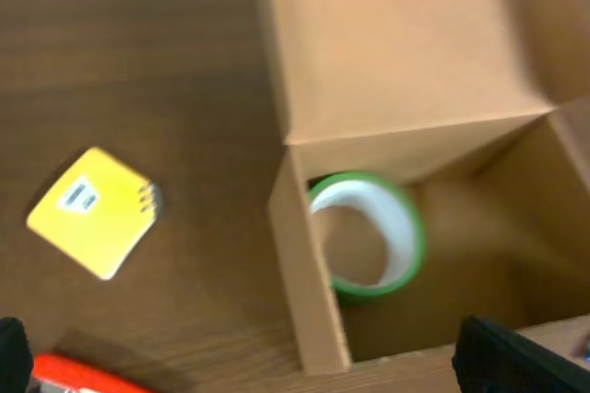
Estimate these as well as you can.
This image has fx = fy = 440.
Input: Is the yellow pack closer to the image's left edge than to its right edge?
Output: yes
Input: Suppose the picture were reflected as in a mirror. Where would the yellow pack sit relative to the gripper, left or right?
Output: right
